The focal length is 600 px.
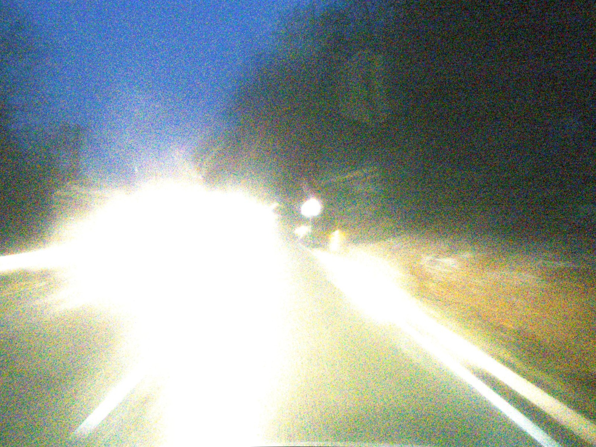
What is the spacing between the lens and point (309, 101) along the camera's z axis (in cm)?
4458

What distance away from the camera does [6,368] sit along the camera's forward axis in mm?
6417

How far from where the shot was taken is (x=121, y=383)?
602cm

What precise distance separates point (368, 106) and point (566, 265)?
106 feet

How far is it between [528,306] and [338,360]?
135 inches

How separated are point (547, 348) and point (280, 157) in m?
46.7

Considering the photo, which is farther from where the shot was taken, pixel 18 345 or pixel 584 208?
pixel 584 208

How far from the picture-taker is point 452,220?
74.0 feet

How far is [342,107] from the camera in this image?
37.6 meters

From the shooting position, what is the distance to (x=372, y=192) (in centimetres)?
5152

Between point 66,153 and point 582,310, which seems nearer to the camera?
point 582,310

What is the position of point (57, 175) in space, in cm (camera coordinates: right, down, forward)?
(-684, -132, 1713)

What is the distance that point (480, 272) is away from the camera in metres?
12.2

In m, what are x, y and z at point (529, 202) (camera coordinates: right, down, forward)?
(5.82, -0.51, 15.08)

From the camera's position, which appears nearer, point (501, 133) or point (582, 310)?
point (582, 310)

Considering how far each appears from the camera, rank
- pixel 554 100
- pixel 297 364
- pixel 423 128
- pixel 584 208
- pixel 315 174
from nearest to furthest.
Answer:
pixel 297 364, pixel 584 208, pixel 554 100, pixel 423 128, pixel 315 174

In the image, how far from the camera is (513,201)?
17.6 m

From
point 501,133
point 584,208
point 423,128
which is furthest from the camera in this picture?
point 423,128

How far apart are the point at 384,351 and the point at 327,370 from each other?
3.44 feet

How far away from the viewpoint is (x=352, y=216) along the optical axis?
2096 inches

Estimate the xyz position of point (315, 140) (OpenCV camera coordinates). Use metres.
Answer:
(1.52, -6.99, 52.99)

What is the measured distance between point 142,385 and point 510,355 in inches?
152

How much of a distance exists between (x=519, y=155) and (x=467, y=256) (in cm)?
424
